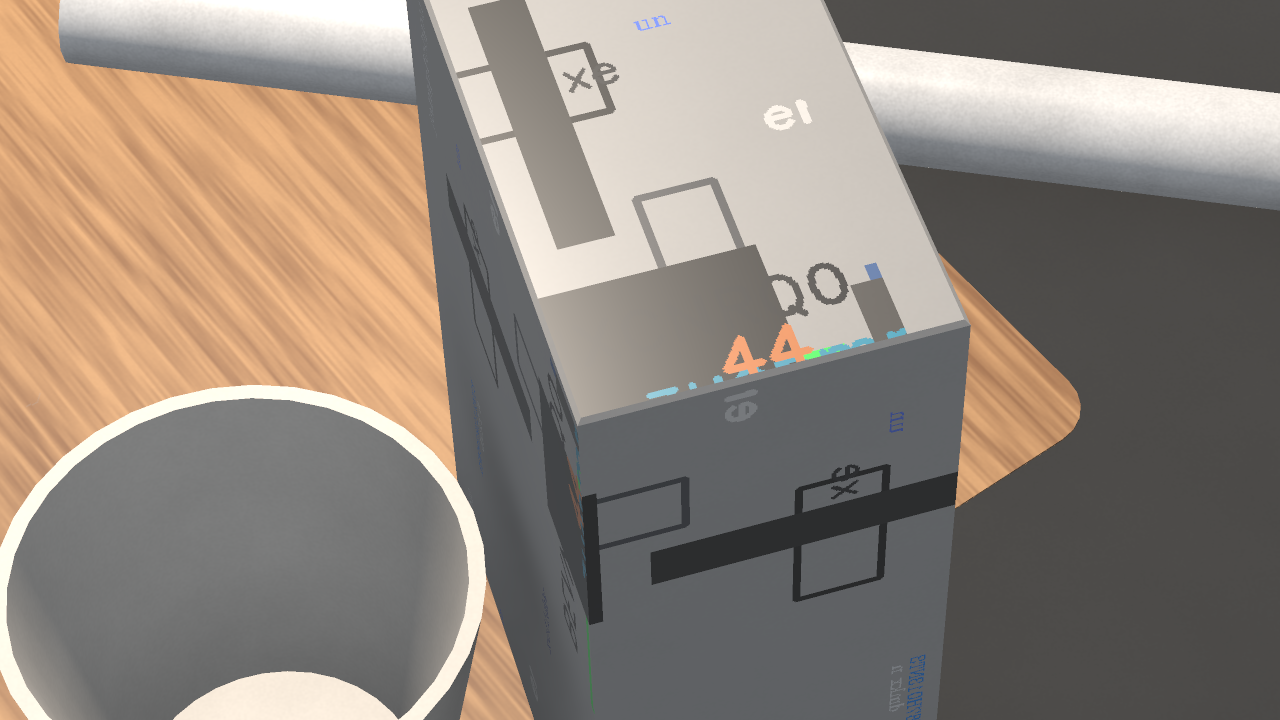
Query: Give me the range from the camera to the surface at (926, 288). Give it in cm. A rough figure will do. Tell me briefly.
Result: Approximately 55 cm.
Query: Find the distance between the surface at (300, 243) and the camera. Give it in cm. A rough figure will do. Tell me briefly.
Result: The depth is 77 cm.
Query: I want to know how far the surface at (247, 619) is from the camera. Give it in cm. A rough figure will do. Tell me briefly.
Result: It's about 69 cm away.
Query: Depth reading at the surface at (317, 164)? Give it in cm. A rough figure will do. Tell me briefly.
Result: 79 cm.
